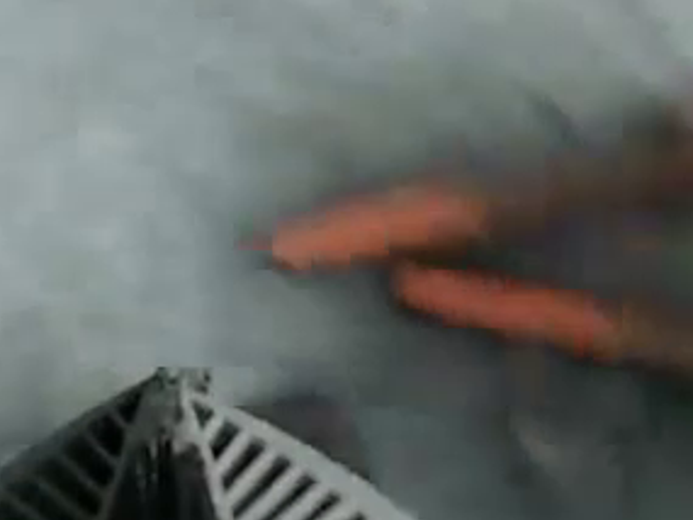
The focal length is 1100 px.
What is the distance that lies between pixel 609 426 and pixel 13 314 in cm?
10.0

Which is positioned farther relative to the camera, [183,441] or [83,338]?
[83,338]

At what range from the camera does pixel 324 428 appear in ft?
0.581

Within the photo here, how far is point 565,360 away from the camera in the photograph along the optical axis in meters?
0.176

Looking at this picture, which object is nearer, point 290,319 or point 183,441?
point 183,441

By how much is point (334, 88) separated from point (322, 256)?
0.029 meters

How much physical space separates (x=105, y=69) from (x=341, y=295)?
0.194ft

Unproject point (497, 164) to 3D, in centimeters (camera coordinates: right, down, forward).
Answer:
(2.4, -1.6, 18.2)

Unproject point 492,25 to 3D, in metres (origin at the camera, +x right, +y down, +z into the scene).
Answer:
(0.024, -0.039, 0.187)

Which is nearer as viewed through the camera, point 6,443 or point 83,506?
point 83,506

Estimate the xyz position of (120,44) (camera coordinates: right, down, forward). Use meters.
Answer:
(-0.040, -0.039, 0.193)

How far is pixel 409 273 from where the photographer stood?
180 millimetres

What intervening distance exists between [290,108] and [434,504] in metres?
0.069

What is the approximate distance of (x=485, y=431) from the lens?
0.574 feet

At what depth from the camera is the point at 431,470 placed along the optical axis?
17.5 cm

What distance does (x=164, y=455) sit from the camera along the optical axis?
0.419ft

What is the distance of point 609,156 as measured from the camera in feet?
0.591

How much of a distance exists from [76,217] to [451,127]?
6.6 centimetres

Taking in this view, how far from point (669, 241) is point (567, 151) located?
0.021 metres

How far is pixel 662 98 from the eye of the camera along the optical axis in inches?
7.13

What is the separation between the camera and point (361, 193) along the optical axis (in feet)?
0.600
